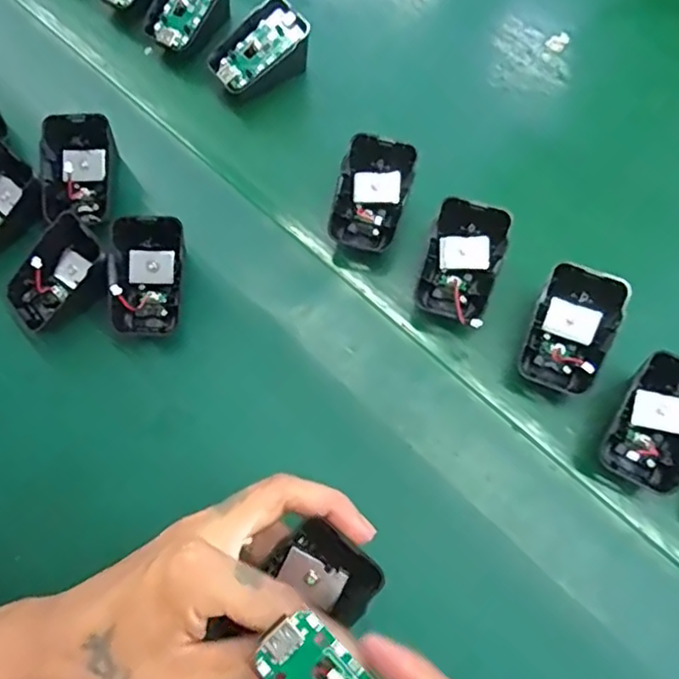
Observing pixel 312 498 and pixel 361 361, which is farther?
pixel 361 361

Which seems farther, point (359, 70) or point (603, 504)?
point (359, 70)

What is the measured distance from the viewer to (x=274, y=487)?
0.889 feet

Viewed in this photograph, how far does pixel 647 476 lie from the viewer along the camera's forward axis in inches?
13.50

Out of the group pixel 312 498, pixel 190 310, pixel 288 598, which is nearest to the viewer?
pixel 288 598

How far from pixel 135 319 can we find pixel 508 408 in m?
0.229

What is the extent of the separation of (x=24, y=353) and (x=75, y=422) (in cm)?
5.4

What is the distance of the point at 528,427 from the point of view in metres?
0.361

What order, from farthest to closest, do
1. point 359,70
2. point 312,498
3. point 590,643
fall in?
1. point 359,70
2. point 590,643
3. point 312,498

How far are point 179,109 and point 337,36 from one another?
13.1 centimetres

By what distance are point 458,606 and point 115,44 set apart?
455 millimetres

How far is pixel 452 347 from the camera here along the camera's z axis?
38.6 centimetres

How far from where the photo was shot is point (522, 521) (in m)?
0.334

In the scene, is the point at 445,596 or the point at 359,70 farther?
the point at 359,70

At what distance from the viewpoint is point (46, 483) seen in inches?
15.33

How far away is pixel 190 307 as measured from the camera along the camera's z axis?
0.378 metres

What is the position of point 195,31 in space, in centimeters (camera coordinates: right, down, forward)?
(-10.6, -22.6, 44.1)

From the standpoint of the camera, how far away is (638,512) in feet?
1.151

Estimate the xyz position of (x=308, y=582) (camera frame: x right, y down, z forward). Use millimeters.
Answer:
(-14, 107, 271)

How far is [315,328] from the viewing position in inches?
14.52

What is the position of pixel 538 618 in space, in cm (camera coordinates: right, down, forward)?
(10.2, 14.4, 32.4)

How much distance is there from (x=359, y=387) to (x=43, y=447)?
0.209 m

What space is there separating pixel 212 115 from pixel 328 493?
299mm
